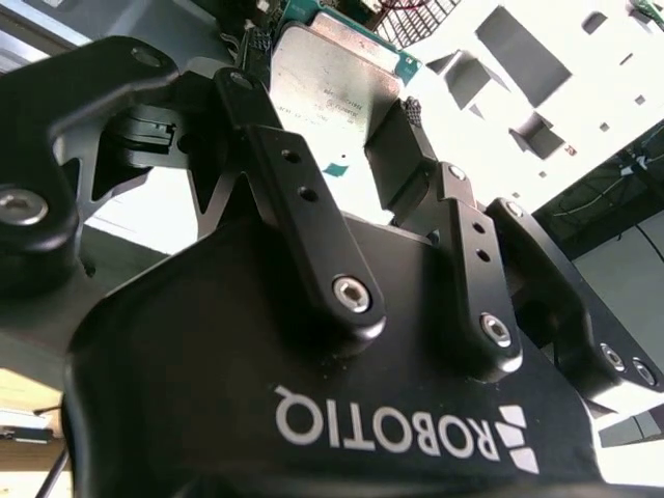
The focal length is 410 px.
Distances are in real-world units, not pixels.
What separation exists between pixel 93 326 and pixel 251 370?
0.025 meters

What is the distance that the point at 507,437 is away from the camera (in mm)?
75

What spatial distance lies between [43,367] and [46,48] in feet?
0.737

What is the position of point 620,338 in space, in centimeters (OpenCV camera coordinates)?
(7.4, 2.3, 10.3)

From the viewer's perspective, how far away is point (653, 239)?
4.470 ft

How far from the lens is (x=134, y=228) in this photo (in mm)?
555

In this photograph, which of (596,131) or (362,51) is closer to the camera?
(362,51)

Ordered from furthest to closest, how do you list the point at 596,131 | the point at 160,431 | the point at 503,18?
1. the point at 596,131
2. the point at 503,18
3. the point at 160,431

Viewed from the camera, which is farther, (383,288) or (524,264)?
(524,264)

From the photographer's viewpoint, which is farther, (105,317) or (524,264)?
(524,264)

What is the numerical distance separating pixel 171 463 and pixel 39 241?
38 millimetres

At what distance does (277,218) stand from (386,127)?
3.69 inches

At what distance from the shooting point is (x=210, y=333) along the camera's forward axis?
0.065 metres

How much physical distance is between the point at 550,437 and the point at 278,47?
137mm

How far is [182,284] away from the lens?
0.069 meters

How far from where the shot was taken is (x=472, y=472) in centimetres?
6.7

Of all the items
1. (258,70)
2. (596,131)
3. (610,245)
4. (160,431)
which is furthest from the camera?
(610,245)

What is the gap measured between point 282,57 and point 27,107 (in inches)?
3.43

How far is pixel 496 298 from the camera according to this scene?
0.089m

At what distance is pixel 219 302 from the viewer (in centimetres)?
7.0

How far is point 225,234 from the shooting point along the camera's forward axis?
0.082 m

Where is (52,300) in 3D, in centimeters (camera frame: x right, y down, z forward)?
(-4.6, 0.9, 6.7)

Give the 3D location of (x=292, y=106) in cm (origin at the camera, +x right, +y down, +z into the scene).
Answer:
(-1.4, -5.1, 14.9)
